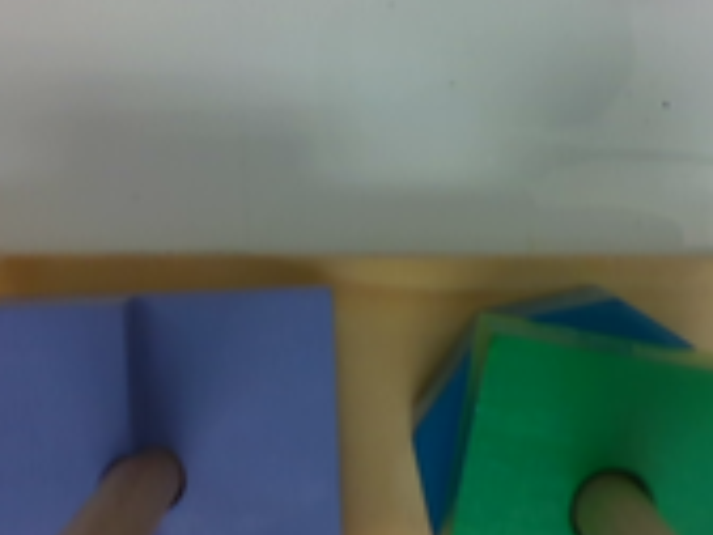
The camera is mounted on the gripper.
Q1. Assess if pixel 566,456 is at a larger distance from the camera than pixel 392,312.
1. No 2. Yes
A1. 1

Q2. Assess if pixel 464,532 is at a larger distance from the camera than pixel 328,44.
1. Yes 2. No
A2. 2

Q3. what's the real distance pixel 328,44 to pixel 625,341
1. 5.6 cm 2. 20.1 cm 3. 10.6 cm
A3. 3

Q4. Pixel 14,350 — depth?
1. 26.3 cm 2. 7.3 cm 3. 11.2 cm 4. 17.1 cm
A4. 1

